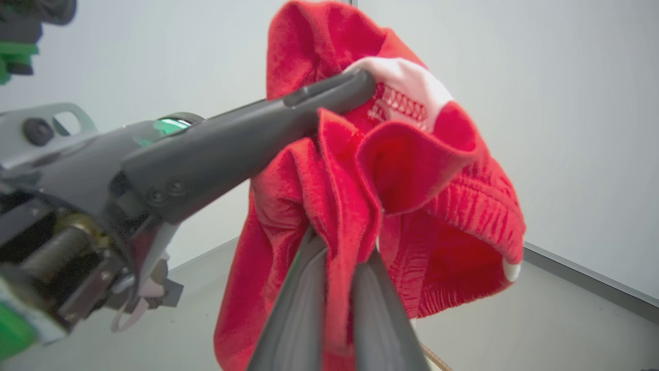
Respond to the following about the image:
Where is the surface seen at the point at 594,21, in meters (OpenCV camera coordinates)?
(0.487, -0.297, 0.431)

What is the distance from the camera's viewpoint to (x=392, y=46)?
98 millimetres

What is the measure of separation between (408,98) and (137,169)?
0.312 feet

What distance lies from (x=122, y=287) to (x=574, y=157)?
2.490 ft

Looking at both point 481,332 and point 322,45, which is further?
point 481,332

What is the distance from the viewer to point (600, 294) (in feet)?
1.987

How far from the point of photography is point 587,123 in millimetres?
495

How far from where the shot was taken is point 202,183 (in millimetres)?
88

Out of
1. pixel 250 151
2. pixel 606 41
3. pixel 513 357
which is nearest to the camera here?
pixel 250 151

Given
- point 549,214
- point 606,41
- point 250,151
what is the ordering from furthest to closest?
1. point 549,214
2. point 606,41
3. point 250,151

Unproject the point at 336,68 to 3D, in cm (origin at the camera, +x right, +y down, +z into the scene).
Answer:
(0.3, -4.7, 10.2)

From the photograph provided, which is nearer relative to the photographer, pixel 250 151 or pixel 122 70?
pixel 250 151

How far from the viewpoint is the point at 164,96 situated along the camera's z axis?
1.935 feet

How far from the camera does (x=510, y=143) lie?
2.023 ft

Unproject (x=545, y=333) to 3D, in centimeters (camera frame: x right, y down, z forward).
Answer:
(49.1, 33.8, 54.8)

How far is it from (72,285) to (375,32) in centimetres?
13.2

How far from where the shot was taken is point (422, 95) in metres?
0.091

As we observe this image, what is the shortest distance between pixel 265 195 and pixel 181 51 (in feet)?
2.150

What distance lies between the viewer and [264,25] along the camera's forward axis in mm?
662

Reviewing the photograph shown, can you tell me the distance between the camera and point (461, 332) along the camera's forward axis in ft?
1.874

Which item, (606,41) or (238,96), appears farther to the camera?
(238,96)

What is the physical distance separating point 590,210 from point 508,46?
0.411 m

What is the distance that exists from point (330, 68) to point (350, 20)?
0.019 meters
